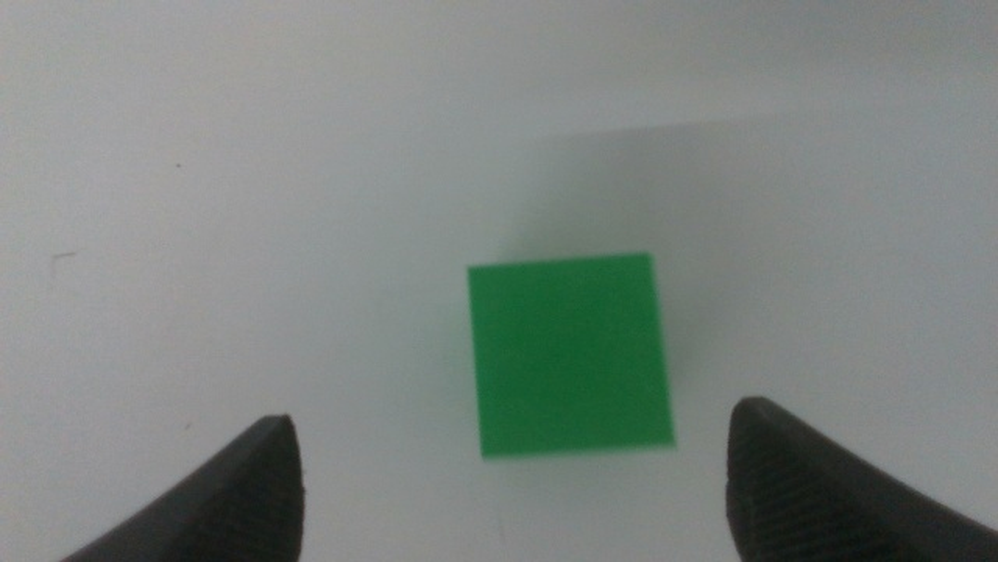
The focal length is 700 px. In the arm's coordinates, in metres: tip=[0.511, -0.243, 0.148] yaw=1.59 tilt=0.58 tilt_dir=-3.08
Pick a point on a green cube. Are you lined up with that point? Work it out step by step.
Green cube: at (569, 361)
Spot straight below the gripper: (531, 442)
Offset right in the picture ≈ 0.011 m
Offset up in the picture ≈ 0.020 m
Picture right, in the arm's axes = (cos(yaw), sin(yaw)) = (cos(1.59), sin(1.59)) = (-0.019, 1.000)
Picture up, in the arm's axes = (-sin(yaw), cos(yaw)) = (-1.000, -0.019)
Move = offset right × picture right + offset up × picture up = 0.011 × (-0.019, 1.000) + 0.020 × (-1.000, -0.019) = (-0.020, 0.011) m
Target = tip + move = (0.511, -0.243) + (-0.020, 0.011) = (0.491, -0.232) m
Length of the move = √((-0.020)² + 0.011²) = 0.023 m
Lined up (within 0.02 m)? 0.023 ≥ 0.02, so no
